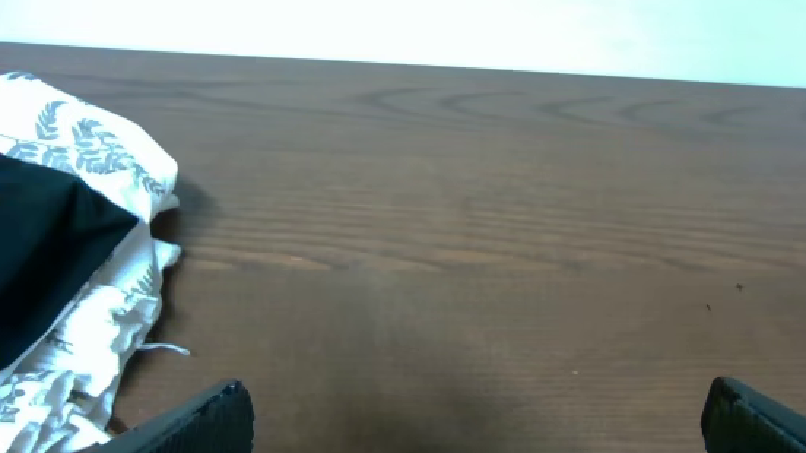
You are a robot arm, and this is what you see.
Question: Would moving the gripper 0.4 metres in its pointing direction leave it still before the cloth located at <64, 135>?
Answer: No.

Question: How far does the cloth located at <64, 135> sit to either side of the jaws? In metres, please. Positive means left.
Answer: +0.207

